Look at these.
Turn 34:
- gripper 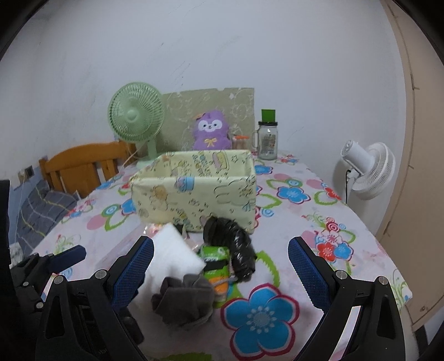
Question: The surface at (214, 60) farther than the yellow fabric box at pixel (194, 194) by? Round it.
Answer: 13 inches

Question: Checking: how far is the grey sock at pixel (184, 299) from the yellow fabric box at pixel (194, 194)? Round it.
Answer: 6 inches

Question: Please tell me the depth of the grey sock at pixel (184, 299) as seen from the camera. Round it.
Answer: 5 inches

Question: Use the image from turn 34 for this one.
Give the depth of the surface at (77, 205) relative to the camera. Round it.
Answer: 14 inches

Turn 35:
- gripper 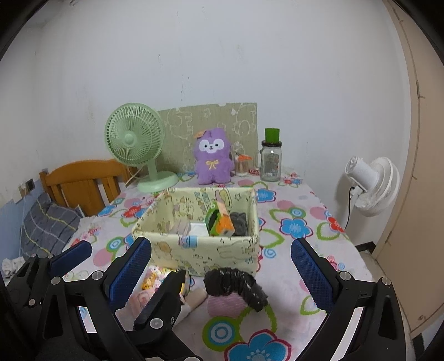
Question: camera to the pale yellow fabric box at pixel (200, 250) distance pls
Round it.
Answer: 9 inches

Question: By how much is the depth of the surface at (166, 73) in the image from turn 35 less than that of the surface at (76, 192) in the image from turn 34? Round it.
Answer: 10 inches

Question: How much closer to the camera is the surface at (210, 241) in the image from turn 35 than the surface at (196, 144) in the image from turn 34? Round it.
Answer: 15 inches

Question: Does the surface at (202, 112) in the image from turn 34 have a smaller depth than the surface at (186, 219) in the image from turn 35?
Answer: no

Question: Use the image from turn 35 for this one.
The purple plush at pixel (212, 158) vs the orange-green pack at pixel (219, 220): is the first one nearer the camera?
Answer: no

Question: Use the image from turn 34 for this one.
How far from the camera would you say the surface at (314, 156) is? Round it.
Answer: 28 inches

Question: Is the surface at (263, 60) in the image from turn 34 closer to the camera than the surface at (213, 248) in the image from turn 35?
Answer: no

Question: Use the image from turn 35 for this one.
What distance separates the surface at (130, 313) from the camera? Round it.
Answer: 8 inches

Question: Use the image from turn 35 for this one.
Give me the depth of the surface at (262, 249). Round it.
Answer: 12 inches

